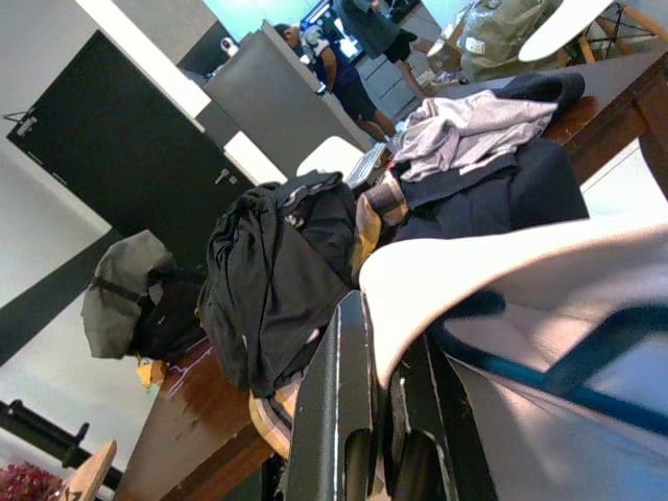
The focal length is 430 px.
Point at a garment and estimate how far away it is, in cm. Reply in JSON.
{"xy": [464, 133], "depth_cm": 64.3}
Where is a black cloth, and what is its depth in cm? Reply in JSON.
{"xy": [269, 291], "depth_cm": 61.6}
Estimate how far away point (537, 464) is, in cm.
8.3
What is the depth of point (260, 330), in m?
0.605
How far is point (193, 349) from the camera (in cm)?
109.6
